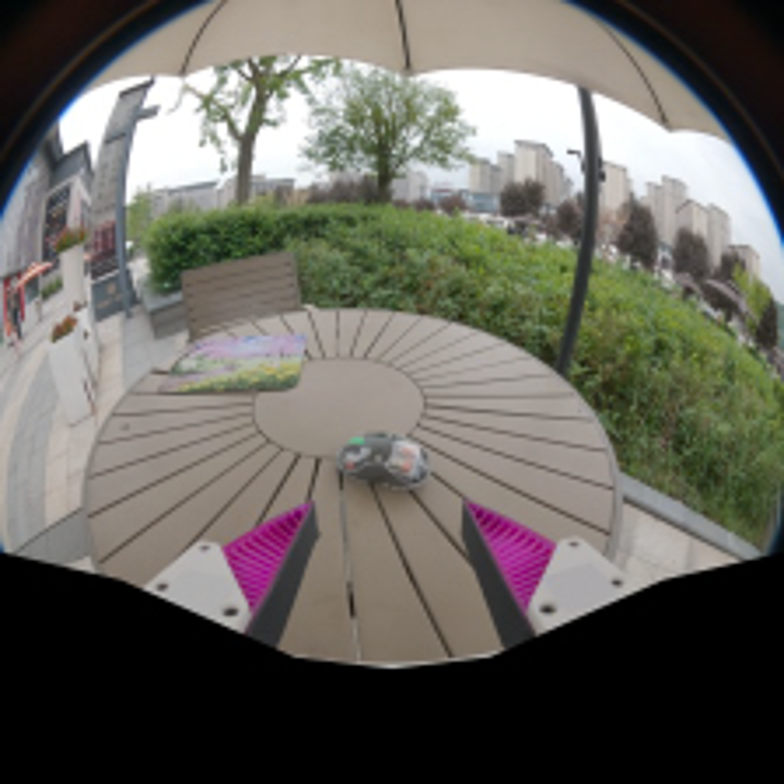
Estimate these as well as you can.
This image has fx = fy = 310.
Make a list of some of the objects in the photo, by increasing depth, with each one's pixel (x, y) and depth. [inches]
- gray computer mouse: [393, 460], 12.0 in
- colorful floral mouse pad: [260, 362], 20.5 in
- brown slatted chair: [218, 295], 40.0 in

